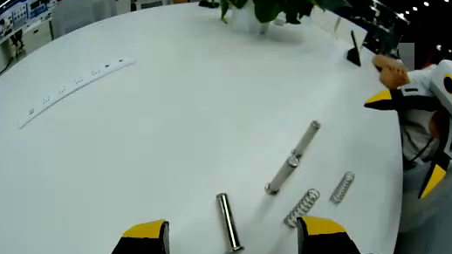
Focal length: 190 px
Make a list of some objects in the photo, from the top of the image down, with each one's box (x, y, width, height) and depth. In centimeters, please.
1. metal pin: [291, 120, 30, 39]; 22.6 cm
2. metal pin: [264, 154, 35, 41]; 18.4 cm
3. metal spring: [331, 171, 24, 32]; 21.0 cm
4. metal spring: [284, 189, 36, 39]; 19.0 cm
5. metal pin: [216, 193, 28, 59]; 14.6 cm

